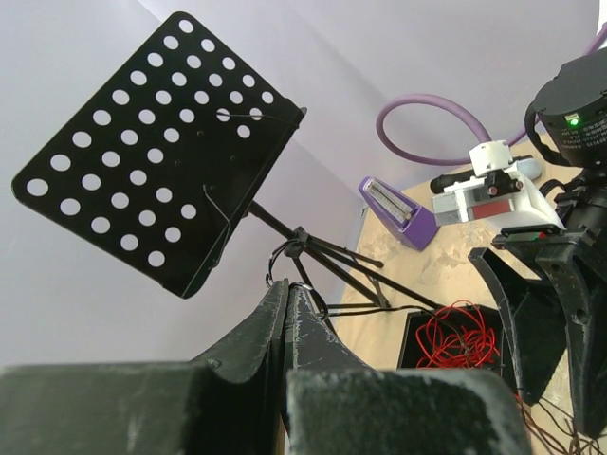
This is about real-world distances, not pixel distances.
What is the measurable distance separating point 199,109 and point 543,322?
54.3cm

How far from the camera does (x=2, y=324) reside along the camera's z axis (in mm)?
604

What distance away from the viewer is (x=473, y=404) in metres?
0.032

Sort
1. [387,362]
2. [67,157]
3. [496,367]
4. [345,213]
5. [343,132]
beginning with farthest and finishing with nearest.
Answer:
[345,213] → [343,132] → [387,362] → [496,367] → [67,157]

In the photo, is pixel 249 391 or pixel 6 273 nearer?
pixel 249 391

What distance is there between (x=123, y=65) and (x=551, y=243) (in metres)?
0.587

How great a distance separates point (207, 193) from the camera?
0.579m

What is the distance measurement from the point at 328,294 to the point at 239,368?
3.175 feet

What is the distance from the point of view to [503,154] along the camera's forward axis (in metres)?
0.230

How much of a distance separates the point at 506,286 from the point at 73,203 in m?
0.512

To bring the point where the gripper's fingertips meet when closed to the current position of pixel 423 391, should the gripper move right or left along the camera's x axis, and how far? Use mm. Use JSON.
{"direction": "right", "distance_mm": 18}

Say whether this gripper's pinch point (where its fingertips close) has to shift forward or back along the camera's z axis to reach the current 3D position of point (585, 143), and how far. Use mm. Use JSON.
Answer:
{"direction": "forward", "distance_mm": 89}

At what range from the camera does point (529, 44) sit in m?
0.688

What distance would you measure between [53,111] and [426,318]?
811mm

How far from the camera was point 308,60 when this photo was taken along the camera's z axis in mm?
867

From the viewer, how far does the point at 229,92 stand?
622mm

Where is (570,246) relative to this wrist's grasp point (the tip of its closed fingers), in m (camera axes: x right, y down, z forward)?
(0.160, -0.015, 0.065)

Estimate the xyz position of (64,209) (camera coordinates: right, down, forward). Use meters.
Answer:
(-0.320, -0.028, 0.478)

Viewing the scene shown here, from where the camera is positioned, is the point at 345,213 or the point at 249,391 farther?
the point at 345,213

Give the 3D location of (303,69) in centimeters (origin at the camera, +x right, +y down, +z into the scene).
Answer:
(-1.4, -39.0, 89.4)

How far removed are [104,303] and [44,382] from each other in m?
0.773

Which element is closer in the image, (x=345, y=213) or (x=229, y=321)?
(x=229, y=321)

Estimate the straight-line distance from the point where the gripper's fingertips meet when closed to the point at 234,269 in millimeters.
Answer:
749

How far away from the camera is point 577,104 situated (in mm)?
226

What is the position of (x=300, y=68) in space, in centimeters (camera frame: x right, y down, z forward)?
(-2.3, -39.3, 89.4)

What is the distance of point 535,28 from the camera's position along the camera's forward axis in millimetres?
666

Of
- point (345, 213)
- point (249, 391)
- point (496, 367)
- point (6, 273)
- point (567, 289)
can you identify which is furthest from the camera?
point (345, 213)
